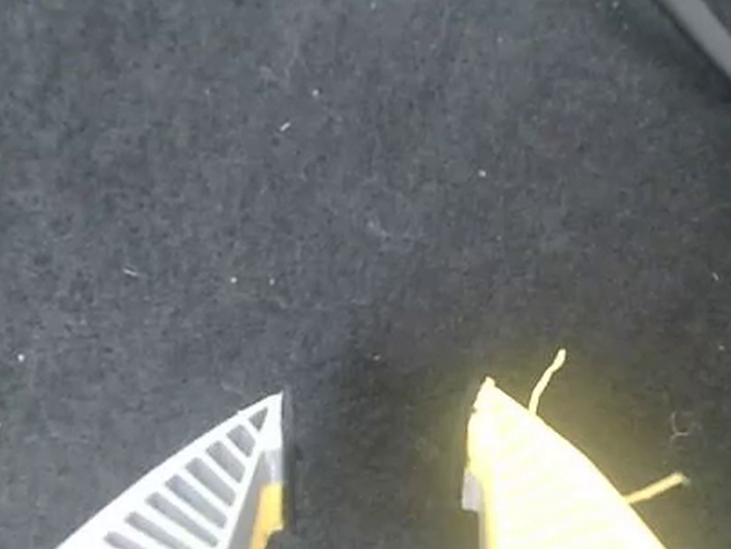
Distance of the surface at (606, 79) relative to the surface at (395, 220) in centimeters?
4.0 centimeters
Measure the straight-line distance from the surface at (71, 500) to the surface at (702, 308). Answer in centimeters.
11.1 centimeters
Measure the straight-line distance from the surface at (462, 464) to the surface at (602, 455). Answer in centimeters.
2.4 centimeters
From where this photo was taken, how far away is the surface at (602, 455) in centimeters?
14.0 centimeters
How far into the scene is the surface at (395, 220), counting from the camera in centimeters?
13.5 centimeters
